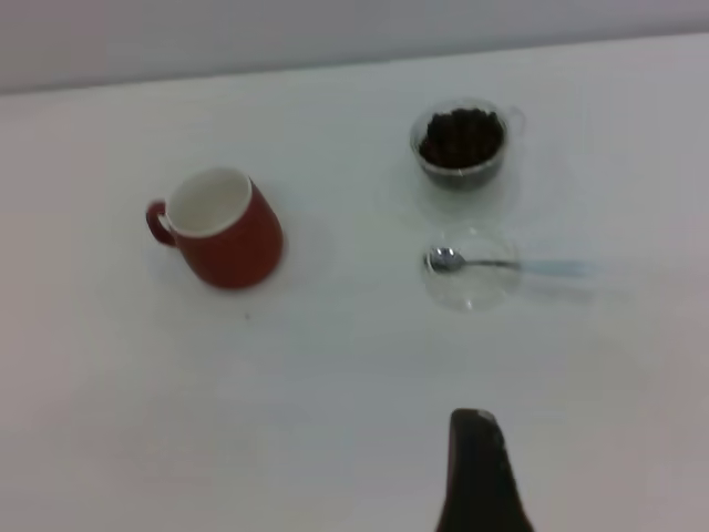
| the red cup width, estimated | 0.09 metres |
